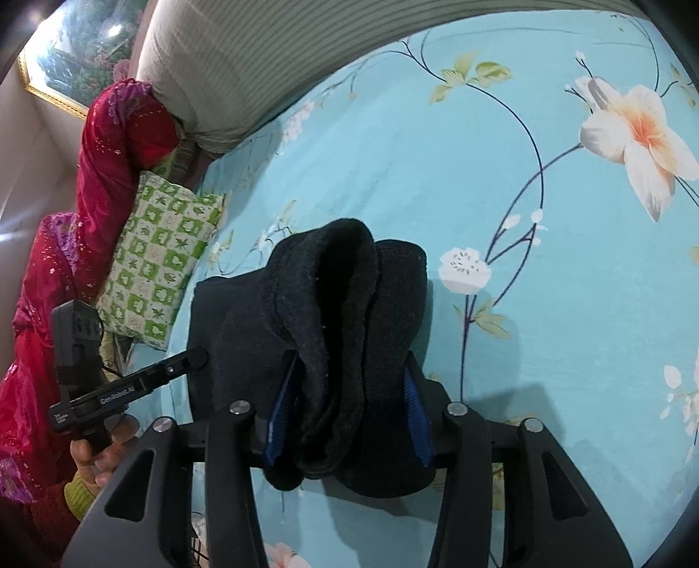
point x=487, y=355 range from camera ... 12 centimetres
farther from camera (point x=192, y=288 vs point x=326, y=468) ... point x=192, y=288
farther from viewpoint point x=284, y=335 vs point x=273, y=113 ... point x=273, y=113
